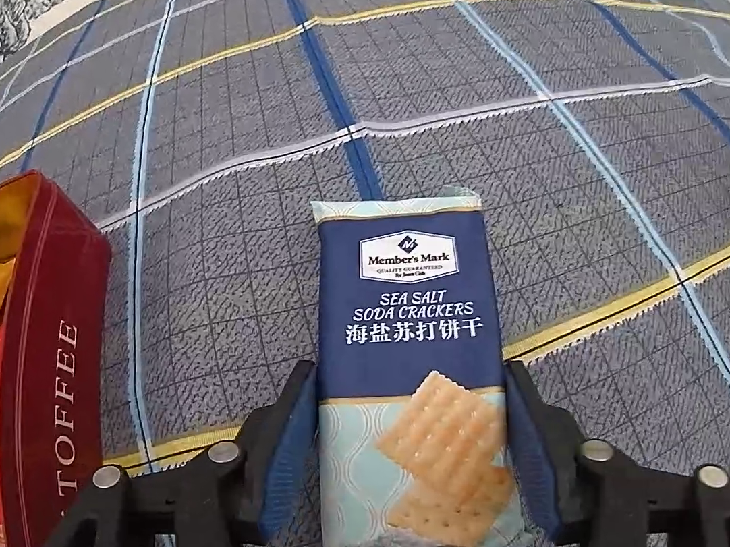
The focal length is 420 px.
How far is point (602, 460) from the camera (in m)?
0.071
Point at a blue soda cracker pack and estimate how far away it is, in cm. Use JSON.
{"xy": [419, 491], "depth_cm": 9.4}
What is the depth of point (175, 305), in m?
0.137
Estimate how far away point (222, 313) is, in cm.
13.6
